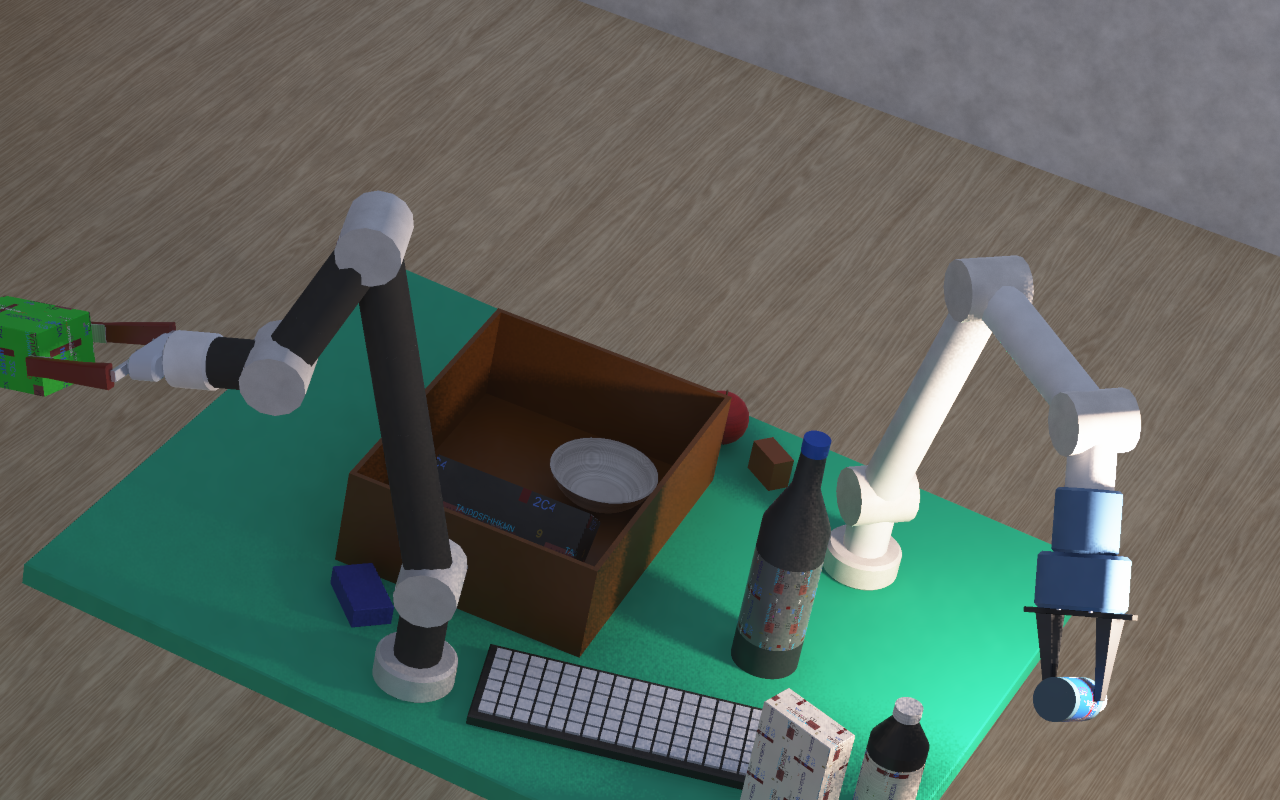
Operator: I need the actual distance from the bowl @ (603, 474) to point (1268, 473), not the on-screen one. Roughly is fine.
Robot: Around 7 feet
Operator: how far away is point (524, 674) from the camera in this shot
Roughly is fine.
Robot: Around 14 feet
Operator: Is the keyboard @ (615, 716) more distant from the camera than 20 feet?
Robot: Nope
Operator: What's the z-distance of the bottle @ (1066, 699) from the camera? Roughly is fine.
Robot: Around 13 feet
